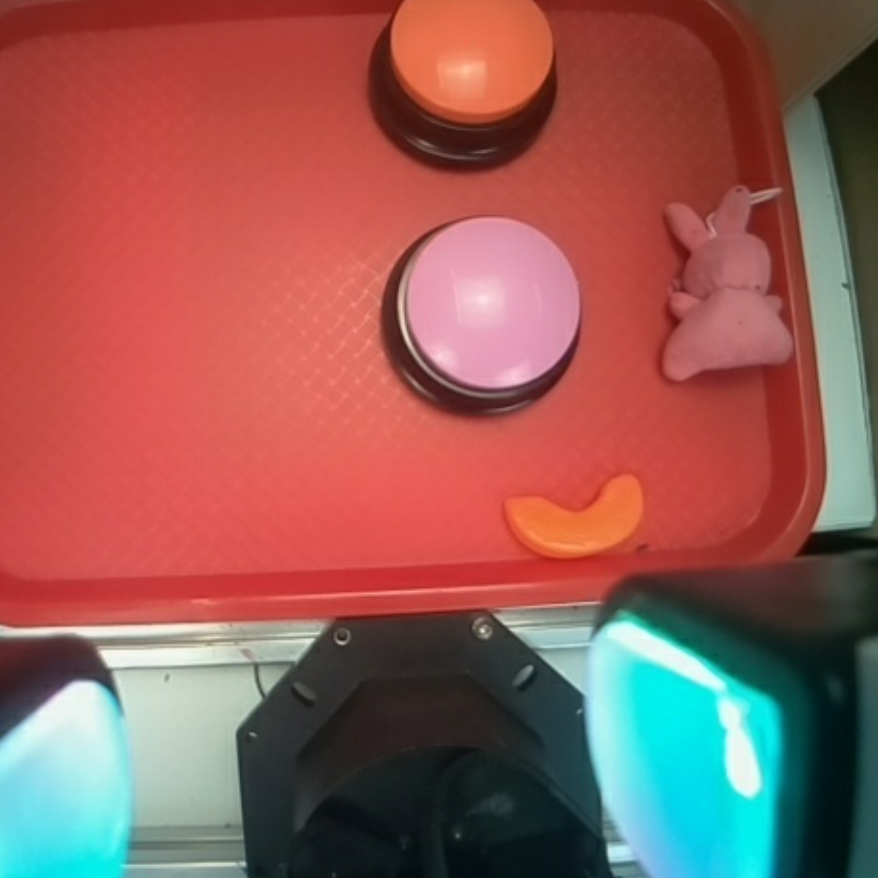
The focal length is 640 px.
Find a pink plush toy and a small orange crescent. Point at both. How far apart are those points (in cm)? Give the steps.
Pink plush toy: at (725, 296), depth ~ 26.8 cm
Small orange crescent: at (577, 516), depth ~ 28.0 cm
Offset across the image ~ 11.5 cm
Depth offset = 28.0 - 26.8 = 1.2 cm
Total distance = sqrt(offset across the image**2 + depth offset**2) = sqrt(11.5**2 + 1.2**2) = 11.6 cm
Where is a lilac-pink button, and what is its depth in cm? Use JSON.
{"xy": [484, 307], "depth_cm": 25.5}
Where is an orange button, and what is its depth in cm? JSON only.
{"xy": [472, 46], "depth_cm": 26.3}
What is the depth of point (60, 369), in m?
0.290
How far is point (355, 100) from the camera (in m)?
0.299
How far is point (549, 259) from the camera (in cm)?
25.7
